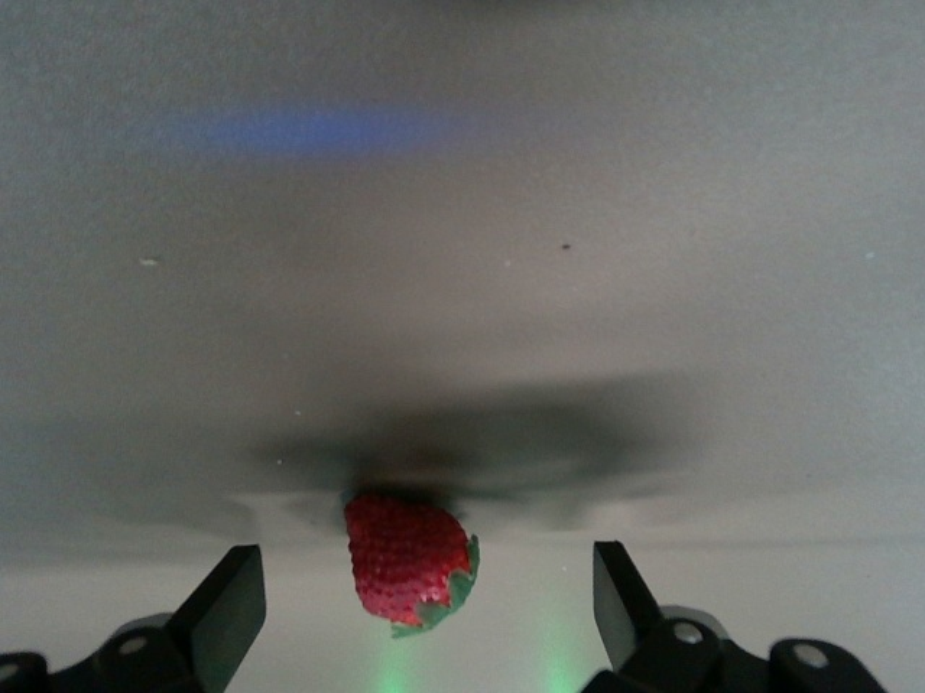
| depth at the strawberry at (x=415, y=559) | 14.4 centimeters |
